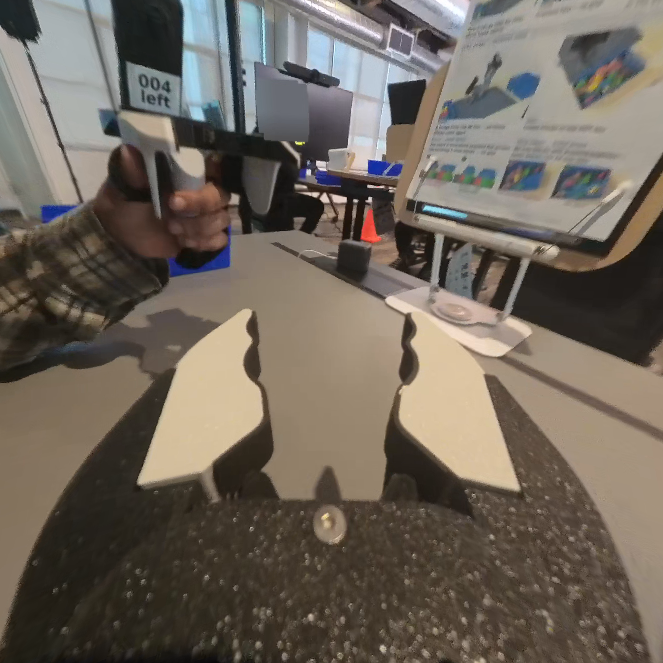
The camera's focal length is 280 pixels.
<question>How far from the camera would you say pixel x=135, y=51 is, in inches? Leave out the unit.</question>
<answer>8.3</answer>
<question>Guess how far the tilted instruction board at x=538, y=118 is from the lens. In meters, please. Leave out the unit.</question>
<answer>0.344</answer>
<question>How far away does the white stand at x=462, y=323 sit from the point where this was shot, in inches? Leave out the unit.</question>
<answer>19.0</answer>
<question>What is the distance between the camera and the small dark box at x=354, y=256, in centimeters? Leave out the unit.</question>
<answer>66.7</answer>
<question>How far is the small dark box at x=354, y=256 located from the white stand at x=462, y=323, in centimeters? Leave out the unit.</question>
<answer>30.2</answer>
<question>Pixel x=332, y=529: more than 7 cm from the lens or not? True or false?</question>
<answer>False</answer>
